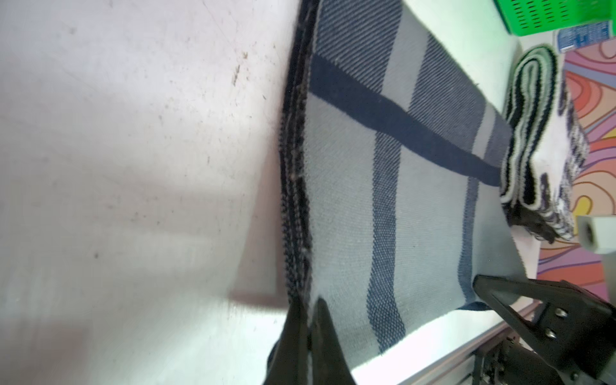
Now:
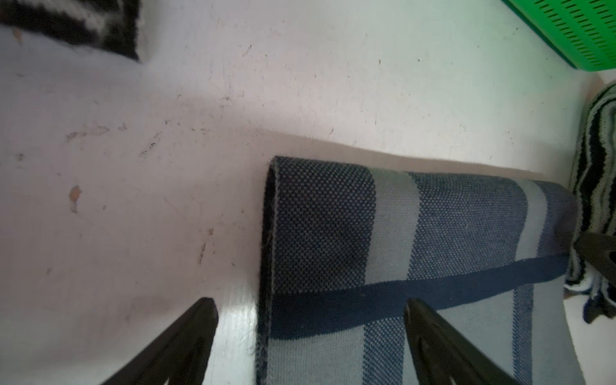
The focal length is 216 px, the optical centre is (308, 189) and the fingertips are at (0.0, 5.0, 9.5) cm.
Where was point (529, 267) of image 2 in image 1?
[478, 164]
